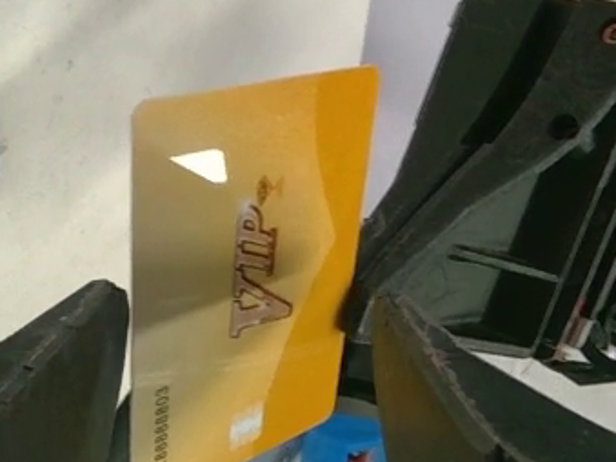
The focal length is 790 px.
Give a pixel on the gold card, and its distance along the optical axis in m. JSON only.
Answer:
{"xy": [248, 277], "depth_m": 0.147}

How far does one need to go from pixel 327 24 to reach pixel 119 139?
0.985 feet

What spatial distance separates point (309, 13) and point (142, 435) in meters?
0.438

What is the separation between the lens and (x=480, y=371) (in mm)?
100

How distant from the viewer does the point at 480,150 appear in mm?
204

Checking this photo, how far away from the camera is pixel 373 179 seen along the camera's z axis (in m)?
0.829

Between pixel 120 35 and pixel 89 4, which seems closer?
pixel 89 4

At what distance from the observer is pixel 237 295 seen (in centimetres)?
14.7

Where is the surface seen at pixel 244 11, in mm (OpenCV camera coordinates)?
(-35, -120, 429)

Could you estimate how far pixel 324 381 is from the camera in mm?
177

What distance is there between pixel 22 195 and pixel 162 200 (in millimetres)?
172

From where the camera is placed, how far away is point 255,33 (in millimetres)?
455

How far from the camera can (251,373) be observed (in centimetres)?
16.0

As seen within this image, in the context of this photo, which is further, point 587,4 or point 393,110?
point 393,110

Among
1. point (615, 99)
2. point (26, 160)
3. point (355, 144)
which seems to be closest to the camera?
point (355, 144)

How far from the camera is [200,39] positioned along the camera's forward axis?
1.261ft

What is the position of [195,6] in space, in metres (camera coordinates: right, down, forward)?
(-0.054, -0.106, 0.367)

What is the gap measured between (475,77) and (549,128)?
2.6cm
